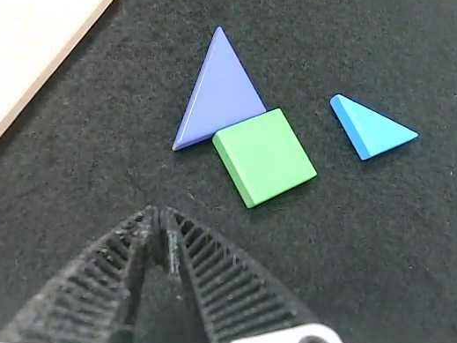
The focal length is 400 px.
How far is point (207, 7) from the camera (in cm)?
20.2
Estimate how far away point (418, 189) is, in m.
0.201
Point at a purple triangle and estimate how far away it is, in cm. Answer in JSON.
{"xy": [223, 93], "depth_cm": 18.1}
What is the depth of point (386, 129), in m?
0.198
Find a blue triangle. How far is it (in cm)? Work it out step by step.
Location: (369, 128)
Endpoints: (356, 152), (376, 112)
Apparent span = sqrt((376 - 356)^2 + (152 - 112)^2) = 45 px
Physical span ≈ 2.3 cm
Distance = focal length * physical span / apparent span = 400 * 2.3 / 45 = 20.4 cm
